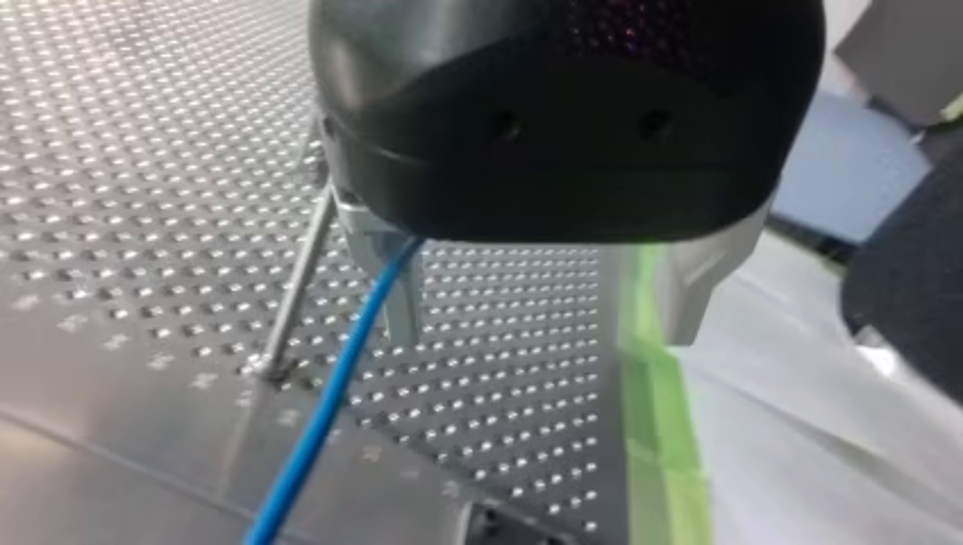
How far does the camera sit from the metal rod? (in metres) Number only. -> 0.321
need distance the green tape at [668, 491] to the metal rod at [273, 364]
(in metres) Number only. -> 0.223
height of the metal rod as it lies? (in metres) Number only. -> 0.097
